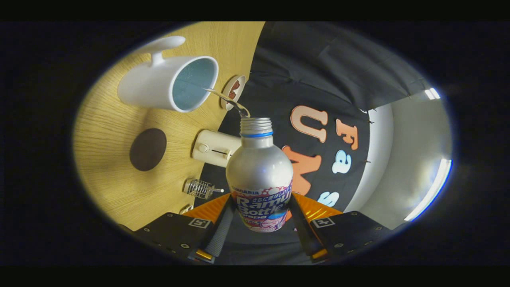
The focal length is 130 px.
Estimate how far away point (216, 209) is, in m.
0.103
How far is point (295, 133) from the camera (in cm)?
75.7
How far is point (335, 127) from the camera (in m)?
0.788
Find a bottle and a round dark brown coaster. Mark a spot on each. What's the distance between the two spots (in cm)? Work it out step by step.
Bottle: pixel (259, 166), depth ≈ 10.3 cm
Round dark brown coaster: pixel (149, 144), depth ≈ 18.2 cm
Offset in the image plane ≈ 20.8 cm
Depth offset = 18.2 - 10.3 = 7.9 cm
Straight-line distance = √(offset in the image plane² + depth offset²) = √(20.8² + 7.9²) = 22.2 cm
